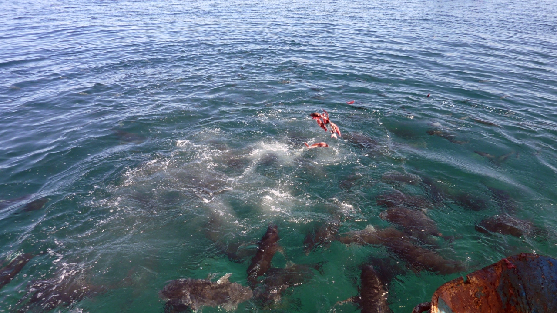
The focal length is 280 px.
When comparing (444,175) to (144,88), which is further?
(144,88)

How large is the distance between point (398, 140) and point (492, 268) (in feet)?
30.9

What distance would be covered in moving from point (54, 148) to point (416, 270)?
52.0 ft

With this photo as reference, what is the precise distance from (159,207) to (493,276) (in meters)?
9.61

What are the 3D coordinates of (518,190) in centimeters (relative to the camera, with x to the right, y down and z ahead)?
(918, 129, 1077)

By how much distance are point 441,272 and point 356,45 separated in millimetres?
25718

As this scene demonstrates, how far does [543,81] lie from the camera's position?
66.2 ft

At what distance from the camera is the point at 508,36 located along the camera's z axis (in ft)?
102

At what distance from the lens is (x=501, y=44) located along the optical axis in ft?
93.1

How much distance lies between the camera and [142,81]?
20.1 meters

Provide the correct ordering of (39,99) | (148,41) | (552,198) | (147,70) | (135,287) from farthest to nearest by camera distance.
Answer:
(148,41)
(147,70)
(39,99)
(552,198)
(135,287)

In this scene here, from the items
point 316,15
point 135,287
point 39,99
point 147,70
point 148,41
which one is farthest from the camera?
point 316,15

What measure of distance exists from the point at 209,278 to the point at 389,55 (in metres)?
24.9

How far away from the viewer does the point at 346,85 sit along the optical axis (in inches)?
776

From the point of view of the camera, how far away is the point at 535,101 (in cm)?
1723

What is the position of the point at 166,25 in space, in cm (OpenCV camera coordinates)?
(-1429, -1667, 3584)

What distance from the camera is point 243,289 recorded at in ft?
24.6

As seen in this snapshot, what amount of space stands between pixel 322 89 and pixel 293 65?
5.23m

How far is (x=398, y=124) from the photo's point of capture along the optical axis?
49.3 ft

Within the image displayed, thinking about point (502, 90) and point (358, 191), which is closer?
point (358, 191)

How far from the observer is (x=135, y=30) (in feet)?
110

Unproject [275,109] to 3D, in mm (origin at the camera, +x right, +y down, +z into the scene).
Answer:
(-167, -2759, 16641)

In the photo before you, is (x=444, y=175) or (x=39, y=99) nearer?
(x=444, y=175)
